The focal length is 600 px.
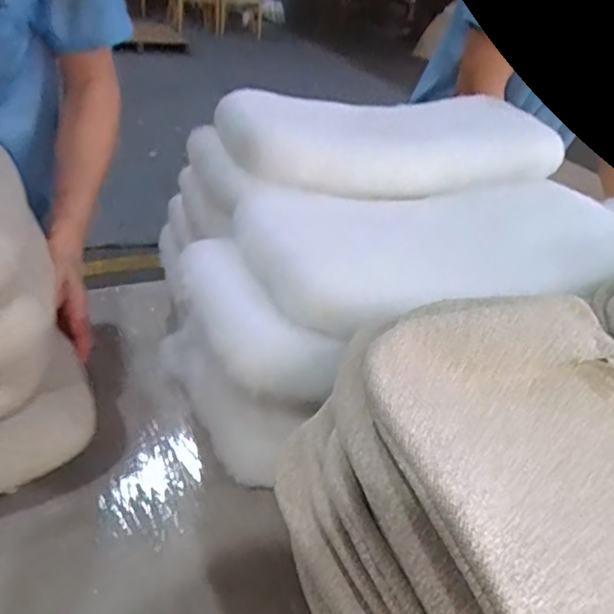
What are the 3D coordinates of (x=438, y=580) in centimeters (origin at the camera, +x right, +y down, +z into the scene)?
(6.8, 14.2, 31.0)

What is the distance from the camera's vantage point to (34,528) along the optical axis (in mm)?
588

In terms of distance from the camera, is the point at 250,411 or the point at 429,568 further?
the point at 250,411

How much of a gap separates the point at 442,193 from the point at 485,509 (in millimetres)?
505

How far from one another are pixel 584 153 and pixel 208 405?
95.3 cm

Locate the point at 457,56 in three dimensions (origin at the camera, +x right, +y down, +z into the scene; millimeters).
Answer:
(263, -438, 1044)

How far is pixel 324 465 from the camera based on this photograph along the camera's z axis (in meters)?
0.422

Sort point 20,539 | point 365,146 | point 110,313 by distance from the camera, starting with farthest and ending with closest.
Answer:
1. point 110,313
2. point 365,146
3. point 20,539

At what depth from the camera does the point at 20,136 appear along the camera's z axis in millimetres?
833

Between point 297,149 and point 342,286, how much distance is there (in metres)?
0.215

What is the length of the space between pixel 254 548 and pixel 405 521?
33.3cm

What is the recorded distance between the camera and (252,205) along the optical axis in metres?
0.654

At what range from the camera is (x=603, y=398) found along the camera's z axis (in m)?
0.438

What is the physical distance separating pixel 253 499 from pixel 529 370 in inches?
14.16

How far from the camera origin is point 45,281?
573 millimetres

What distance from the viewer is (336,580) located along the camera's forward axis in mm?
383

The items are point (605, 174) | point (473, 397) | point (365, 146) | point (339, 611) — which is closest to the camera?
point (339, 611)

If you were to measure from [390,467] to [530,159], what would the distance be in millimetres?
593

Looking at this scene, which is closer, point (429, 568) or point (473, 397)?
point (429, 568)

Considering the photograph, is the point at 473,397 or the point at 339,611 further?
the point at 473,397

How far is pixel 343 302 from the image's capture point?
1.801 ft

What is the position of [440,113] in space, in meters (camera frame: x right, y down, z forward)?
(0.190, -0.275, 0.847)

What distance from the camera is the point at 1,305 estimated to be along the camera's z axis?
0.516m
